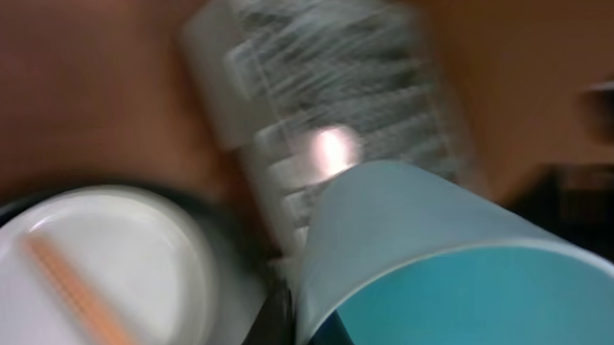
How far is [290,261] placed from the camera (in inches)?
15.91

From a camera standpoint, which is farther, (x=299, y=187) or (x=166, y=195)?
(x=299, y=187)

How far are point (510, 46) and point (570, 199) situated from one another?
51.1 cm

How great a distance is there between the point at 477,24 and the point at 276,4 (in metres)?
0.45

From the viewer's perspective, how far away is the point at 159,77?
0.37m

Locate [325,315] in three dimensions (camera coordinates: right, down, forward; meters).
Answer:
(0.004, 0.029, 0.069)

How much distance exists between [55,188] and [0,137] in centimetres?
5.3

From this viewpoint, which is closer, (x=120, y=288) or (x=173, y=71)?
(x=120, y=288)

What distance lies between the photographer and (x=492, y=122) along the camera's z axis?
697 millimetres

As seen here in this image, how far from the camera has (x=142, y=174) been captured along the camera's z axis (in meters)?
0.33

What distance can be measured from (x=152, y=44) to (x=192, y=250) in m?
0.23

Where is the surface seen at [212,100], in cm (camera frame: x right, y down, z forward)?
(-11.5, -8.8, 41.1)

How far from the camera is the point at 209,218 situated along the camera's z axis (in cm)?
36.6

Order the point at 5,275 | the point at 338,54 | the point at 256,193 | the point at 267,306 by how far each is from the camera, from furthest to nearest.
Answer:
the point at 338,54 → the point at 256,193 → the point at 5,275 → the point at 267,306

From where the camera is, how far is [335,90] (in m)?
0.47

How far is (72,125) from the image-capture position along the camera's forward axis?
0.30 meters

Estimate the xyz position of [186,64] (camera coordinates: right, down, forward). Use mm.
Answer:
(-142, -127, 397)

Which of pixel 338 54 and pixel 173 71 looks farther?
pixel 338 54

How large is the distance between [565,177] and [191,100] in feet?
1.19

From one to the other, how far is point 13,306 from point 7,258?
3.5cm

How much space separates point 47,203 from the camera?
0.856ft

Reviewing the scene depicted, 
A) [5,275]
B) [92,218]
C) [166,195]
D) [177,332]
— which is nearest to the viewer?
[5,275]

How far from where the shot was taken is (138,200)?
1.018 feet
